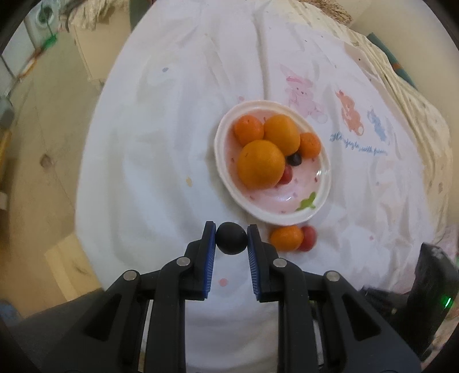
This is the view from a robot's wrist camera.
Input: Which side of the photo, bottom or top, should a crop start from so that the red fruit at x=309, y=233 disappears before the orange at x=260, y=162?
Output: bottom
Input: Which side of the red fruit at x=309, y=233 do I nudge, right or left, so it ends up farther from the middle of the image?
Output: left
